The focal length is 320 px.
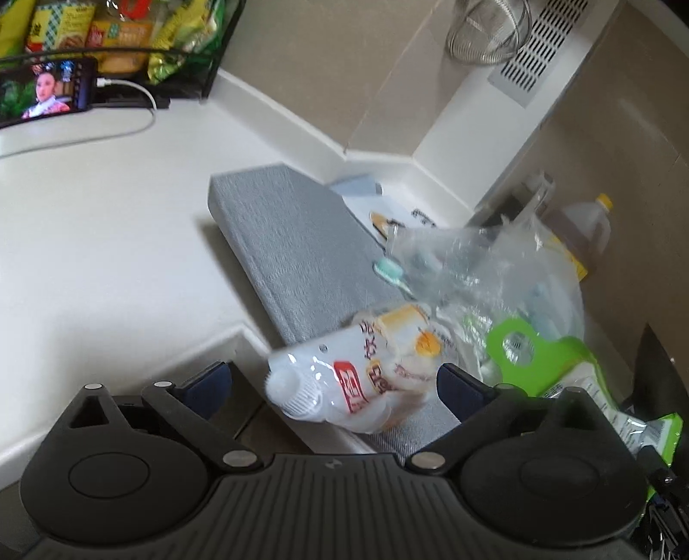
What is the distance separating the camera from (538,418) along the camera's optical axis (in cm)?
7.5

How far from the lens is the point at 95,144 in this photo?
243 millimetres

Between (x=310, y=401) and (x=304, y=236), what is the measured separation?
0.365 feet

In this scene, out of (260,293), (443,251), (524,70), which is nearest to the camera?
(260,293)

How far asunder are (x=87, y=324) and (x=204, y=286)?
0.085m

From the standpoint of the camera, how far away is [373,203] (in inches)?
16.51

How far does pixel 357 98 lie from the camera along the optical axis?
1.157ft

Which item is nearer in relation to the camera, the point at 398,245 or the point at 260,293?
the point at 260,293

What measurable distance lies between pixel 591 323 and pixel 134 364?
74.8cm

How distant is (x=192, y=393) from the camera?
3.86 inches

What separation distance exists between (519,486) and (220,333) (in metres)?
0.177

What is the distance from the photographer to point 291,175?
22.2 centimetres

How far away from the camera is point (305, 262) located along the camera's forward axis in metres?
0.198

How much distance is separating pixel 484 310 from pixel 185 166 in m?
0.333

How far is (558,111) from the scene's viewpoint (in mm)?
454

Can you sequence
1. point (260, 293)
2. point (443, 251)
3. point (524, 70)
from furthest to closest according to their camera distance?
point (524, 70)
point (443, 251)
point (260, 293)

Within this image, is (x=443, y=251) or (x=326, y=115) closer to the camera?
(x=443, y=251)

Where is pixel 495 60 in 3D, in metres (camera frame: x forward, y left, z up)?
(0.359, -0.239, 0.355)

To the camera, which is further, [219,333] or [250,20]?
[250,20]

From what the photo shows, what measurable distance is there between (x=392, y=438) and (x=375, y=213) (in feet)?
0.970

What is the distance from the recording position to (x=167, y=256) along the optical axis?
0.205 m

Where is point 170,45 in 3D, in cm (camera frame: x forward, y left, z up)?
(31.6, 24.7, 35.5)

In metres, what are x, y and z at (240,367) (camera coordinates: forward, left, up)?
(0.209, 0.069, -0.052)
